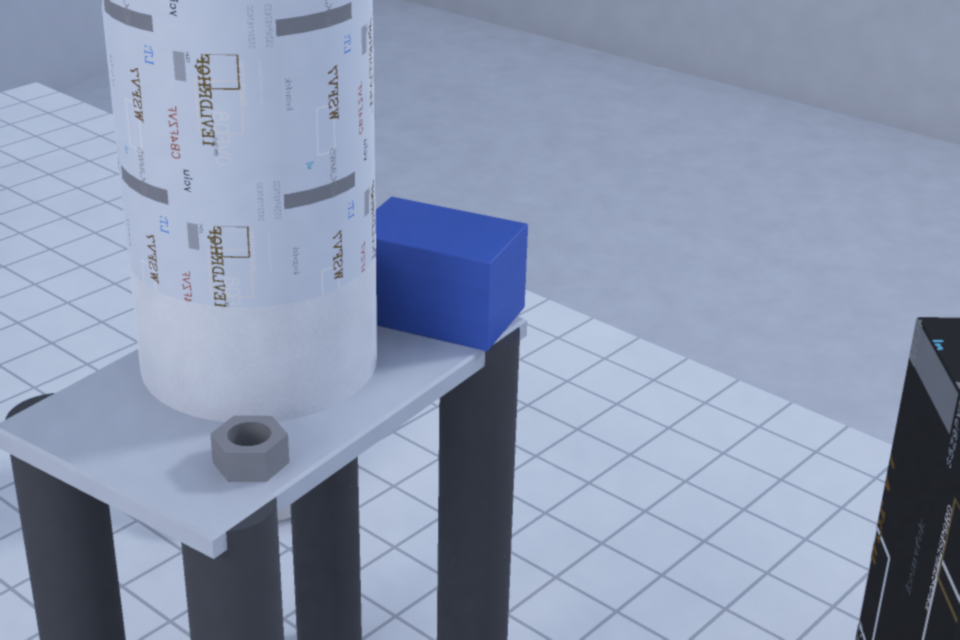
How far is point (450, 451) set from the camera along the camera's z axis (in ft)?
1.672

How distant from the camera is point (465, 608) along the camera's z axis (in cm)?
53.9

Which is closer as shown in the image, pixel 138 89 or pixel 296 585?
pixel 138 89

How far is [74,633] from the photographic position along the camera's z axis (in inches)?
18.46

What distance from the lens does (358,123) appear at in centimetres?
41.9

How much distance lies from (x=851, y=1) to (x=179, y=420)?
302.0cm

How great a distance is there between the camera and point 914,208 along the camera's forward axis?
2893mm

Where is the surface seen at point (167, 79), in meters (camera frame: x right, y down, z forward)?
(-0.084, -0.065, 0.392)

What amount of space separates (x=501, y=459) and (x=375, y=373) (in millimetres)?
66

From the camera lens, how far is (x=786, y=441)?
76.9 cm

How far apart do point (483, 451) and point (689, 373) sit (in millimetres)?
343

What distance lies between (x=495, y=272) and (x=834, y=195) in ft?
8.454

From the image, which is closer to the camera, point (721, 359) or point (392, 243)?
point (392, 243)

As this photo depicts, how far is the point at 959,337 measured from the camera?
1.684 feet

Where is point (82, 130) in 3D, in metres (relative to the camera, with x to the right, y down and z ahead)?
(-0.306, -0.146, 1.125)

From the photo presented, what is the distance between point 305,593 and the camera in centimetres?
59.2

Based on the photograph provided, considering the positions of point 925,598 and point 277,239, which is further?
point 925,598
